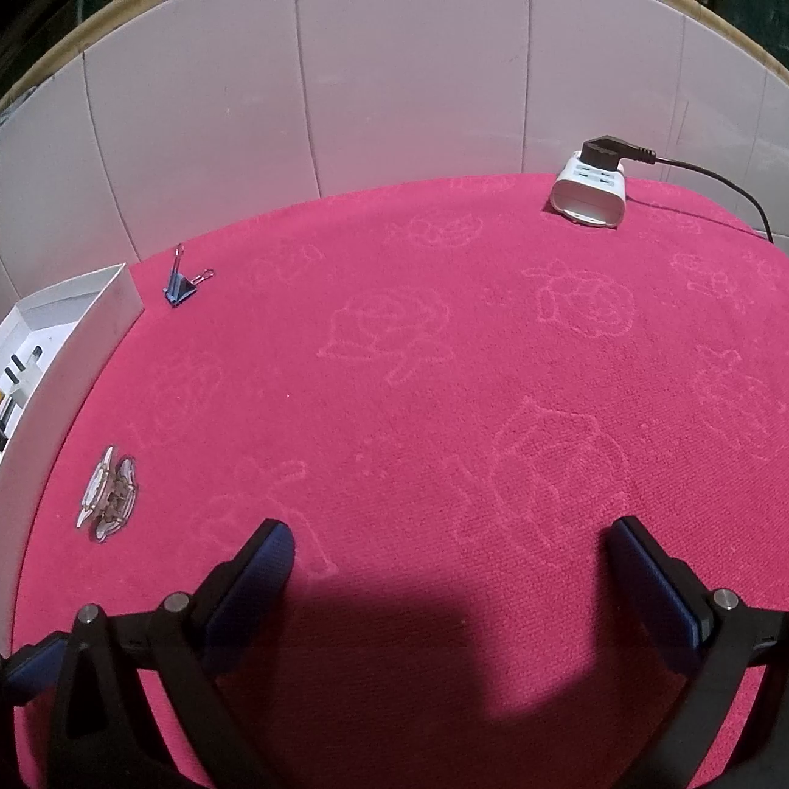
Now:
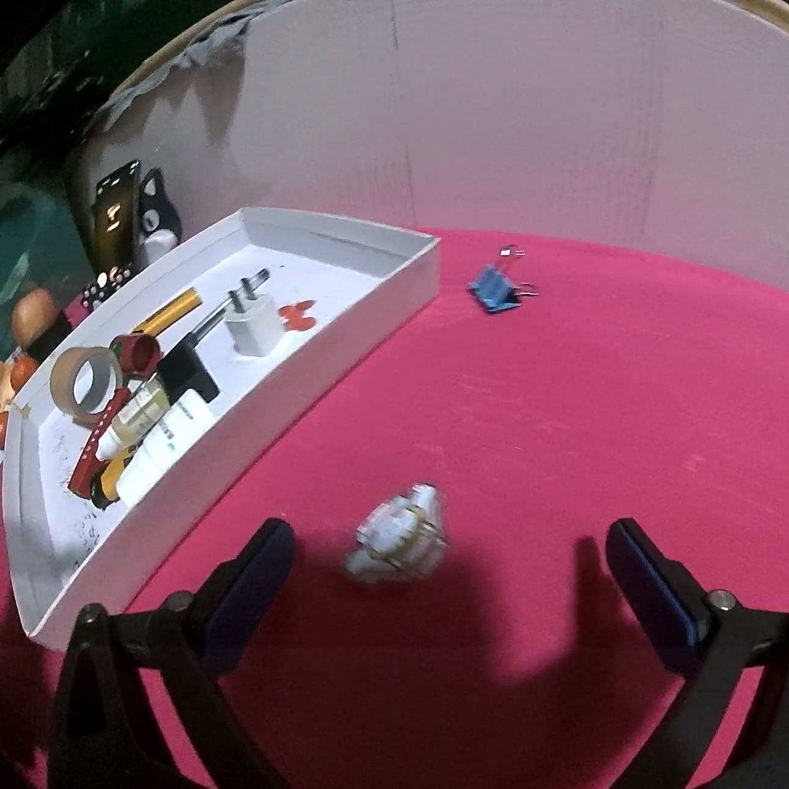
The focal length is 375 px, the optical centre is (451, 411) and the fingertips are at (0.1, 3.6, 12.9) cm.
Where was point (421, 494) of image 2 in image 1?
[107, 454]
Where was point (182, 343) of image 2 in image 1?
out of view
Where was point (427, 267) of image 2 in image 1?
[124, 291]
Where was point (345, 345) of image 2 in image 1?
[73, 375]
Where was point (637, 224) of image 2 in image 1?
[313, 179]
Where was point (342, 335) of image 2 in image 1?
[67, 368]
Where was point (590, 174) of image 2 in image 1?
[254, 154]
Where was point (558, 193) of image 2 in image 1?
[233, 181]
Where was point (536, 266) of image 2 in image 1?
[216, 251]
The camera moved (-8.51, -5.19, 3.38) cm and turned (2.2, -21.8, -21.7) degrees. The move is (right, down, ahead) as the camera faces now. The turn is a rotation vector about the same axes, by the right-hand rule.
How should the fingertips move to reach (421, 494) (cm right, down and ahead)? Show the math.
In image 1: (107, 454)
Lens distortion: too large to triangulate
Depth by eye ≈ 12.5 cm
Right of the camera = (x − centre x) × depth / focal length = (421 − 451) × 12.5 / 375 = -1.0 cm
Down from the camera = (y − centre y) × depth / focal length = (494 − 411) × 12.5 / 375 = 2.8 cm
From the fingertips = (right, down, depth) − fingertips = (-1.0, 2.8, 12.5) − (0.1, 3.6, 12.9) = (-1.1, -0.8, -0.4) cm
Between the fingers? yes
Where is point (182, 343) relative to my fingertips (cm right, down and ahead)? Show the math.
In image 1: out of view, so can't triangulate
Depth by eye ≈ 18.1 cm
Right of the camera ≈ -16.2 cm
Down from the camera ≈ -4.1 cm
From the fingertips = (right, down, depth) − fingertips = (-16.2, -4.1, 18.1) − (0.1, 3.6, 12.9) = (-16.3, -7.7, 5.2) cm
Between the fingers? no
